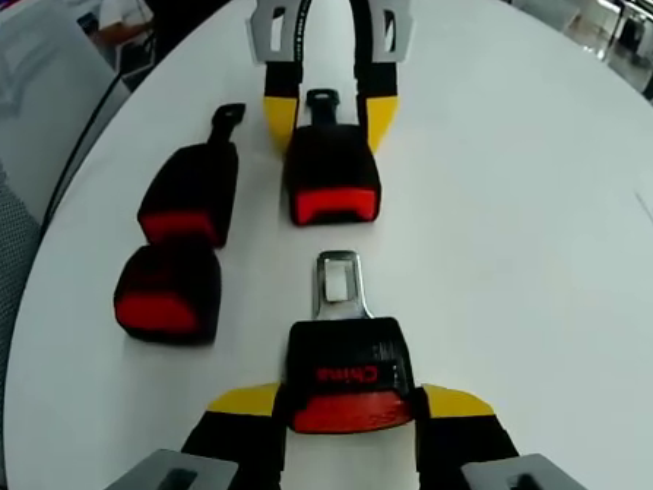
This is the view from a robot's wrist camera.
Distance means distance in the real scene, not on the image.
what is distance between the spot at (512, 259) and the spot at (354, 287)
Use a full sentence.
The real-world distance between the spot at (512, 259) and the spot at (354, 287) is approximately 10.4 centimeters.
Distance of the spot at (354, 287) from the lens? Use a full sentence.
The spot at (354, 287) is at a depth of 15.7 centimeters.
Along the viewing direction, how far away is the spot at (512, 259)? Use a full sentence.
The camera sees the spot at (512, 259) at a depth of 17.1 centimeters.
